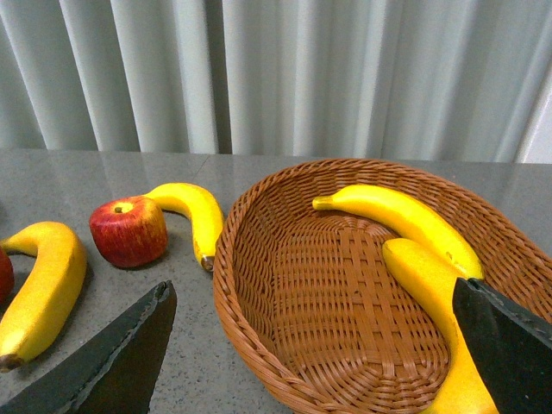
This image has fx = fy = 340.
<question>how far in front of the tool tip is the apple at (130,231), along the approach</question>
<answer>0.198 m</answer>
<question>need to line the fingers up with the apple at (130,231), which way, left or right?</question>
<answer>left</answer>
